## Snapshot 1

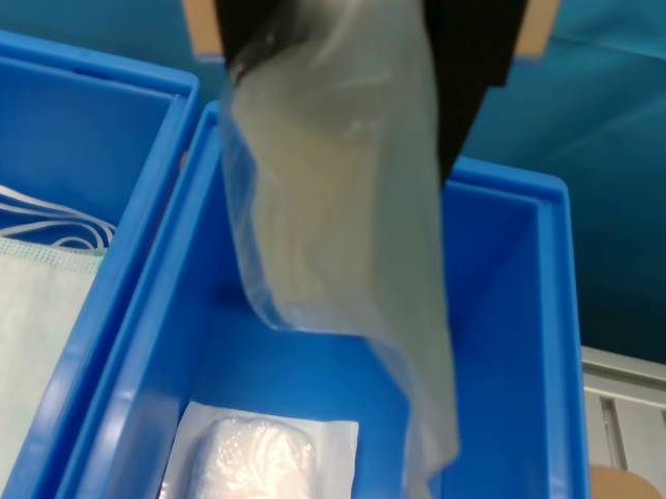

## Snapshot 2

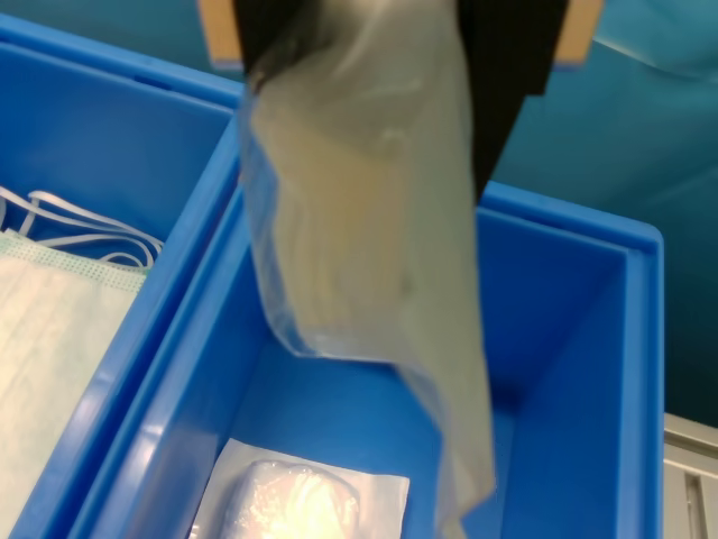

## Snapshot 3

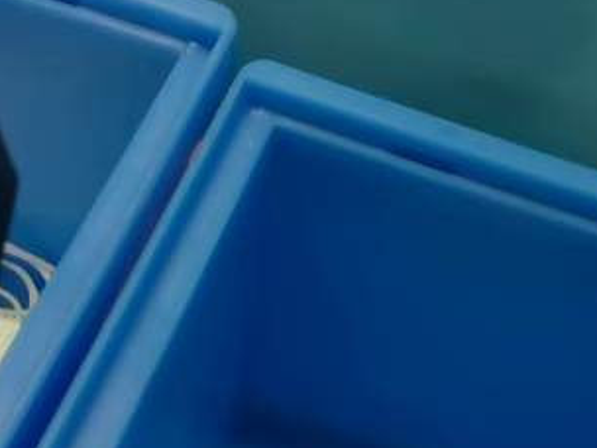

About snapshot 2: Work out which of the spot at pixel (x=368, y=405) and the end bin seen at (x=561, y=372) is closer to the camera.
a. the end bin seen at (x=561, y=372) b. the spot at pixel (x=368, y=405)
a. the end bin seen at (x=561, y=372)
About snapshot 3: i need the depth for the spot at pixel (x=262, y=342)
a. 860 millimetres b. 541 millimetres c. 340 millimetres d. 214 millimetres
c. 340 millimetres
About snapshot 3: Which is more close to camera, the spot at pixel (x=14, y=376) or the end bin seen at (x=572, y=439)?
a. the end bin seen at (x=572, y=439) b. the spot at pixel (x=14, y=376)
b. the spot at pixel (x=14, y=376)
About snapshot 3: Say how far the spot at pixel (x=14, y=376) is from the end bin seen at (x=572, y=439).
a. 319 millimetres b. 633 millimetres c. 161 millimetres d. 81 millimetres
c. 161 millimetres
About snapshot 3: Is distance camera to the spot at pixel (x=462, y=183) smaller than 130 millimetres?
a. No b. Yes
a. No
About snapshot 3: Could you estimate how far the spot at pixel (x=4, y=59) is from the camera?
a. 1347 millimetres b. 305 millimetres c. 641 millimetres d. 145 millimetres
b. 305 millimetres
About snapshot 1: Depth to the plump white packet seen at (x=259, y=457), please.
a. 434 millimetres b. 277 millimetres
b. 277 millimetres
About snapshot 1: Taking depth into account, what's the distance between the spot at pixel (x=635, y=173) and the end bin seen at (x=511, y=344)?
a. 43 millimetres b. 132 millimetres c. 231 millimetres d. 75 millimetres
c. 231 millimetres
